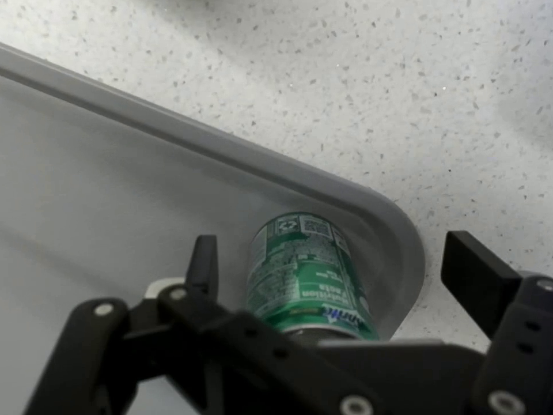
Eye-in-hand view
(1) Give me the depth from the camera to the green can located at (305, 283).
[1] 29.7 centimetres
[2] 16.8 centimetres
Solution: 2
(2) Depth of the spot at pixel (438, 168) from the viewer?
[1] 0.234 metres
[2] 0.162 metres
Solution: 1
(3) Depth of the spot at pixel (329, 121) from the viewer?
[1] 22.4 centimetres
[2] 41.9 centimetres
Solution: 1
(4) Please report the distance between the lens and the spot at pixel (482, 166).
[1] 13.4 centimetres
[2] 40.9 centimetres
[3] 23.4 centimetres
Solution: 3
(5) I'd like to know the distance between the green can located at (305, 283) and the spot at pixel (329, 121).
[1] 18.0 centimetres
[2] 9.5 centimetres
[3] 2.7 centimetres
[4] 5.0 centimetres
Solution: 2
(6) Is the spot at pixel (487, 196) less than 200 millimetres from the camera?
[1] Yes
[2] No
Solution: 2
